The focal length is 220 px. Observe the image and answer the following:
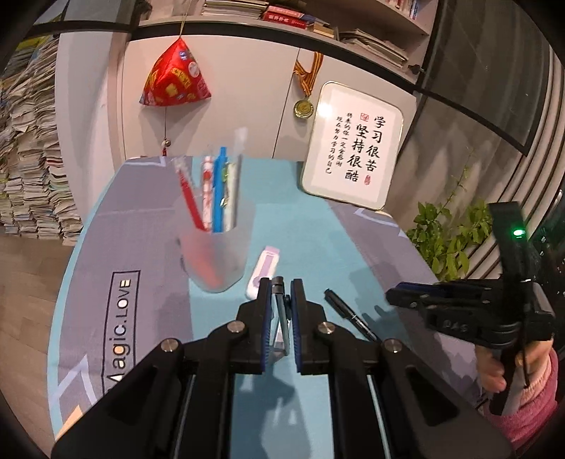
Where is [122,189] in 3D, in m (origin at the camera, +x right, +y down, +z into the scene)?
(-0.293, -0.074, 0.307)

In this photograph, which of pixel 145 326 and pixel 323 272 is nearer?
pixel 145 326

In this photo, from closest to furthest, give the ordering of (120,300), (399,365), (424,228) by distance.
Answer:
(399,365), (120,300), (424,228)

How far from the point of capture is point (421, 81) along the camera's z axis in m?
0.581

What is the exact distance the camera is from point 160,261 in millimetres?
234

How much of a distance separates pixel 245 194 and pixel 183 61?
38.4 cm

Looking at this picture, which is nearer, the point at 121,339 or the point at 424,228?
the point at 121,339

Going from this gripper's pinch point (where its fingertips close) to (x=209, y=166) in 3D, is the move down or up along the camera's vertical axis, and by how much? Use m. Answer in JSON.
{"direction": "up", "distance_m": 0.097}

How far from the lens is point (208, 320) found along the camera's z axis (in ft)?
0.653

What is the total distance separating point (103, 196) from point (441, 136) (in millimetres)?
1068

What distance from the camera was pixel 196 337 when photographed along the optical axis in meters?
0.182

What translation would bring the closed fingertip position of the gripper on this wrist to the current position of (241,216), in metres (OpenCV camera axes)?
(-0.042, -0.048, 0.082)

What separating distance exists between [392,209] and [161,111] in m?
1.050

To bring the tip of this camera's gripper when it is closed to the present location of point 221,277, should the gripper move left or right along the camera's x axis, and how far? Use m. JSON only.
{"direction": "left", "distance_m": 0.063}

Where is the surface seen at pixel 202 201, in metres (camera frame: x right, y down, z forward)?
(-0.082, -0.029, 0.206)

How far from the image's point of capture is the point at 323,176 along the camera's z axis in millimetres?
412

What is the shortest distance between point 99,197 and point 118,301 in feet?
0.735

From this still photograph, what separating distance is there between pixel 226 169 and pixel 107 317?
0.674 ft

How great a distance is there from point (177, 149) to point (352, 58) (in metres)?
0.654

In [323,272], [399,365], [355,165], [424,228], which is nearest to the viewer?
[399,365]

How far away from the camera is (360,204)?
1.415 ft

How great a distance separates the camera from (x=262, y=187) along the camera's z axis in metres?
0.403

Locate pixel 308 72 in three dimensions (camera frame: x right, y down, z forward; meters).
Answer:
(0.076, -0.480, 0.526)

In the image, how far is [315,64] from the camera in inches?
20.01

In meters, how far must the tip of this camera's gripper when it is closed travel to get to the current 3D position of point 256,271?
0.117

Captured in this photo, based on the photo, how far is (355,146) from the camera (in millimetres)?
397
